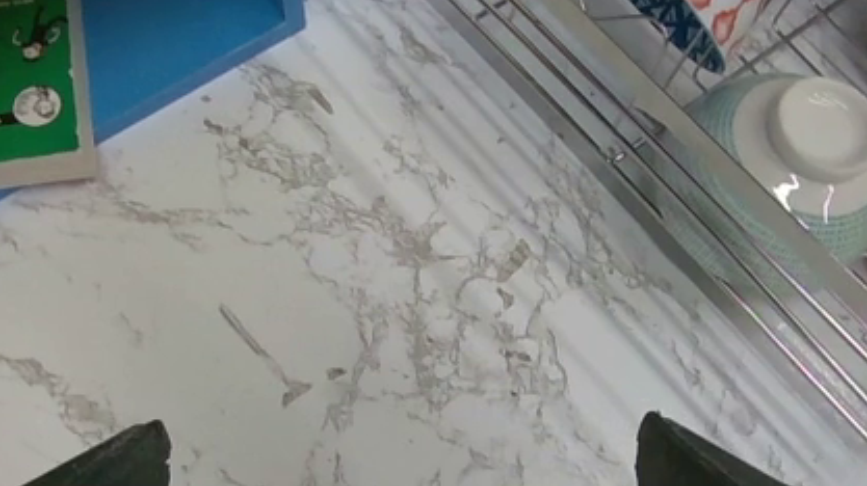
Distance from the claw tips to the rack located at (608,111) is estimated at 13.6in.
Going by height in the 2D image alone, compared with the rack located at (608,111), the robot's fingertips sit lower.
